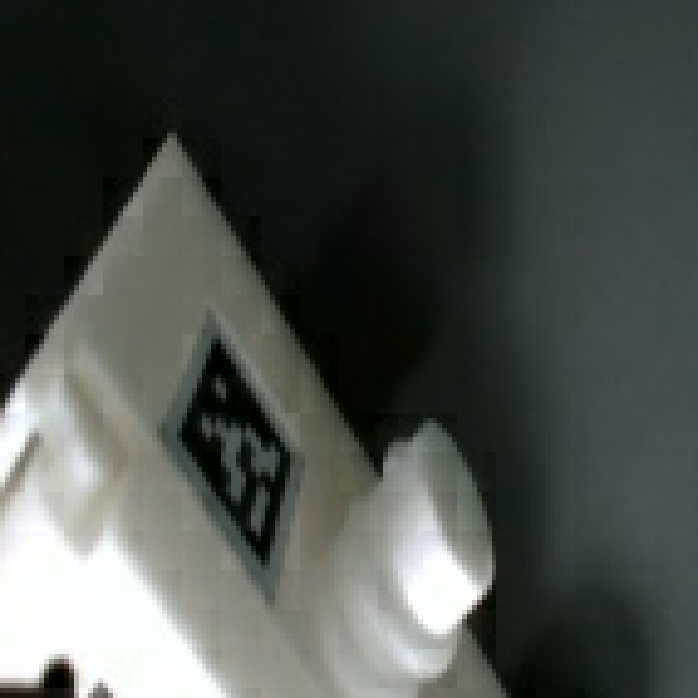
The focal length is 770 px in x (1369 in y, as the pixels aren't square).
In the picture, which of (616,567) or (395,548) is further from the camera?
(616,567)

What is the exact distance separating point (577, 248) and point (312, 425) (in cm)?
5.8

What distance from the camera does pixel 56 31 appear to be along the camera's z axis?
15.9cm

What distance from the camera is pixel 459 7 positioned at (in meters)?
0.144

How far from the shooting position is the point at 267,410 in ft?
0.500

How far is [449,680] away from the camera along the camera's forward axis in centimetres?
16.9

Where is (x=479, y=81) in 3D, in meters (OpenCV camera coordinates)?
(0.025, -0.029, 0.148)

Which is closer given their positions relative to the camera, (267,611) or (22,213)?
(267,611)

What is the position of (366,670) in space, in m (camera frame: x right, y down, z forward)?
(0.003, 0.032, 0.139)

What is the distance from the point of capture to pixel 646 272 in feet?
0.499

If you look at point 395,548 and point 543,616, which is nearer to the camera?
point 395,548

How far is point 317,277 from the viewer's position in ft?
0.540

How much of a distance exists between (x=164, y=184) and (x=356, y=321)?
0.136ft

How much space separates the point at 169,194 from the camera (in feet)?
0.503

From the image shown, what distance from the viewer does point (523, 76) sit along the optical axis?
5.74 inches

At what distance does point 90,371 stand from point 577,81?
90 millimetres

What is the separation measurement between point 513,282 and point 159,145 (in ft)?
0.243

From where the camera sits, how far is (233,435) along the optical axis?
0.142 meters

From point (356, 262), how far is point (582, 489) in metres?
0.057

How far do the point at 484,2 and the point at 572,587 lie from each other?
0.079 meters

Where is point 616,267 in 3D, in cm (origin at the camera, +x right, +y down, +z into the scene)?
(5.4, -0.9, 15.3)
